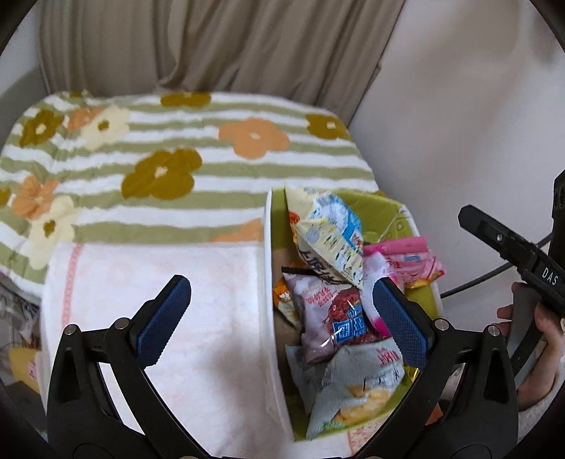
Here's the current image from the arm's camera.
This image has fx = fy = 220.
For the snack box at (269, 318) versus the pale towel at (213, 317), the deeper object is the pale towel.
From the viewpoint of this photo, the spot at pixel (249, 59) is 0.96 m away.
Of the spot at pixel (319, 71) and the spot at pixel (268, 199), nearest the camera position is the spot at pixel (268, 199).
Seen from the camera, the spot at pixel (402, 303) lies at a depth of 0.09 m.
